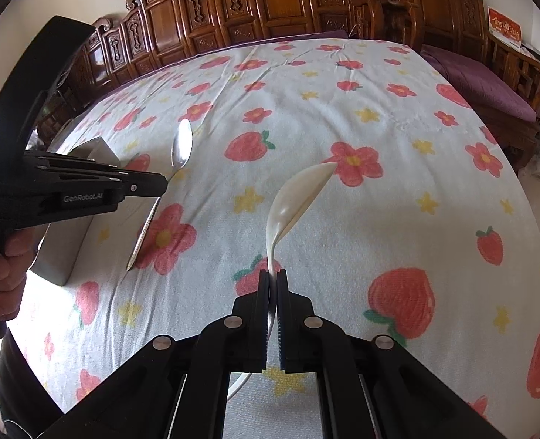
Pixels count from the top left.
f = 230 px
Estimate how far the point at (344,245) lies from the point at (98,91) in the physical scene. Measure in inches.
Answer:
My estimate is 81.6 inches.
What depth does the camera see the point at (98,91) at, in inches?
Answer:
48.1 inches, roughly.
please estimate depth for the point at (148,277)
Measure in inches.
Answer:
I'd estimate 6.6 inches.
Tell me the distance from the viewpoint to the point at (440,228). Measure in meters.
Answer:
0.140 meters or so.
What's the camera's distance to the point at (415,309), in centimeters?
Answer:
Estimated at 11.6 centimeters.
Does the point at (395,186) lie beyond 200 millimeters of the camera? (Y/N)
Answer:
N
